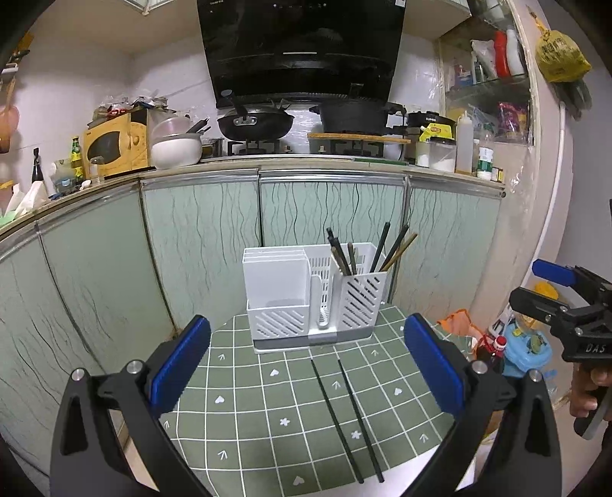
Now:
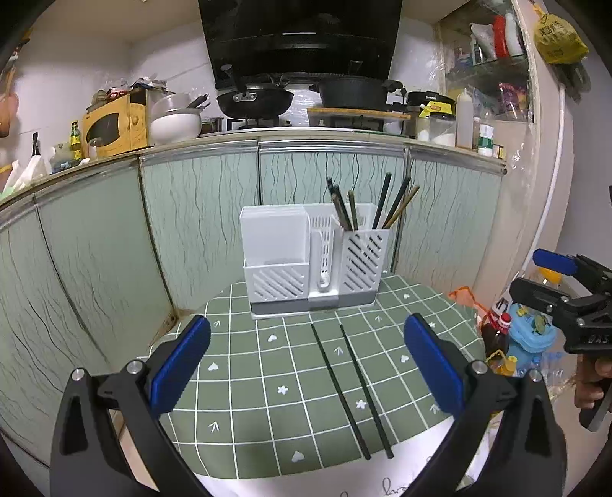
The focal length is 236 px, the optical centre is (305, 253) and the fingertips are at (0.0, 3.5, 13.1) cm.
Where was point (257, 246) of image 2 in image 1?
[259, 288]
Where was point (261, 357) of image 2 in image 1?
[264, 391]
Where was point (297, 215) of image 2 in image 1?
[298, 260]
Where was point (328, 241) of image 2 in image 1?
[328, 280]
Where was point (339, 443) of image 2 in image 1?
[336, 468]
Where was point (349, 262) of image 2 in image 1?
[347, 303]
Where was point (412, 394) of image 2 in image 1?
[403, 425]
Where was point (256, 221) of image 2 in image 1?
[258, 266]
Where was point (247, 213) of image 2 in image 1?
[249, 257]
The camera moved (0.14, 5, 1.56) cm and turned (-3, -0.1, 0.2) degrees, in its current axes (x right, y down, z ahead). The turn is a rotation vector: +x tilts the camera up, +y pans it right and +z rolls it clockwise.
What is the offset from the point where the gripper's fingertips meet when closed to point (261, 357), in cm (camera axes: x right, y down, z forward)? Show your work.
Match in image 1: (264, 391)
Lens distortion: too large to triangulate
Depth ≈ 33.3 cm
Right of the camera ≈ -6.8 cm
Down from the camera ≈ 16.0 cm
Offset = (right, down, depth) − fingertips = (-6.8, 16.0, 33.3) − (0.0, 3.5, 13.1) = (-6.8, 12.5, 20.2) cm
Between the fingers? no
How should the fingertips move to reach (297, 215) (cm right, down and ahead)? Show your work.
Match in image 1: (298, 260)
Lens distortion: small
Without the rotation = (298, 260) rotated by (3, 0.1, -0.2) degrees = (298, 248)
Parallax in y = 248 − 215 = 33 px
Pixels from centre = 248 − 253 = -5 px
Depth = (focal length × move down − pixels from centre × move ahead) ÷ parallax = (236 × 5 − (-5) × 1.56) ÷ 33 = (1180 − (-7.8)) ÷ 33 = 1187.8 ÷ 33 = 36.0 cm
Right of the camera = (x − centre x) × depth ÷ focal length = (297 − 305) × 36.0 ÷ 236 = -1.2 cm
Down from the camera = (y − centre y) × depth ÷ focal length = (215 − 253) × 36.0 ÷ 236 = -5.8 cm
Offset = (right, down, depth) − fingertips = (-1.2, -5.8, 36.0) − (0.0, 3.5, 13.1) = (-1.2, -9.3, 22.9) cm
Between the fingers? no
